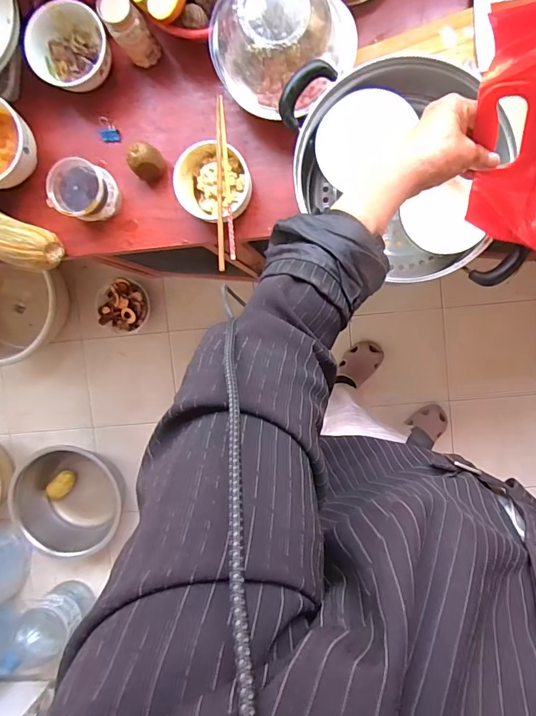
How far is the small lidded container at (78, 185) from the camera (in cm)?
61.2
